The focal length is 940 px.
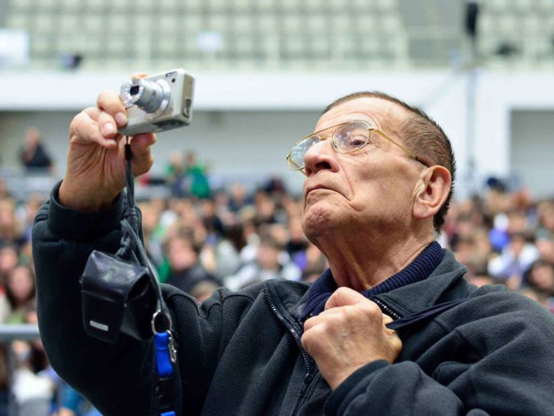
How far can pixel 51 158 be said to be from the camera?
14445 millimetres

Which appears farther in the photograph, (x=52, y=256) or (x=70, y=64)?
(x=70, y=64)

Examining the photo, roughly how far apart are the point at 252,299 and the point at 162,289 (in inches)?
8.7

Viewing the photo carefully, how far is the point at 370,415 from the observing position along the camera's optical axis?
159cm

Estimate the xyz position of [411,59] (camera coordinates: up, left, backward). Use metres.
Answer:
(2.65, -2.39, -16.70)

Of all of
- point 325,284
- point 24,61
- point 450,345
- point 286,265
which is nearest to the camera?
point 450,345

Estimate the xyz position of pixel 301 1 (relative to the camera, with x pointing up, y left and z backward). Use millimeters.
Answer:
(4142, -499, -18812)

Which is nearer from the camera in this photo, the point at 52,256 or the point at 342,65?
the point at 52,256

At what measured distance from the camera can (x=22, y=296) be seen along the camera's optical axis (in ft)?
19.8

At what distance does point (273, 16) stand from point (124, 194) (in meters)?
17.0

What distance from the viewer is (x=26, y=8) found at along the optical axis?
1864cm

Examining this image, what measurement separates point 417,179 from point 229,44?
15476 millimetres

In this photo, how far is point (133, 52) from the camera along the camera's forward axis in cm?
1733

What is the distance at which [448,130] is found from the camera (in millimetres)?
15898

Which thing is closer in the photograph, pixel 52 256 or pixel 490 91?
pixel 52 256

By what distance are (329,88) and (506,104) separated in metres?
3.10

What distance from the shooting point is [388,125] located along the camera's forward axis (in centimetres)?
216

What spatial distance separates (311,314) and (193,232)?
5.32 m

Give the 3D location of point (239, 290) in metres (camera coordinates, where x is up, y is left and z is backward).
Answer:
(-0.20, 0.09, -2.23)

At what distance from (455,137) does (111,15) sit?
285 inches

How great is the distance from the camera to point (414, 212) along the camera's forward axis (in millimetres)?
2146

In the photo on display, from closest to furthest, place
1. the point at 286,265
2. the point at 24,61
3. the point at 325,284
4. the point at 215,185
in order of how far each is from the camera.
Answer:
the point at 325,284 → the point at 286,265 → the point at 215,185 → the point at 24,61

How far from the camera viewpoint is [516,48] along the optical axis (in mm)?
16875
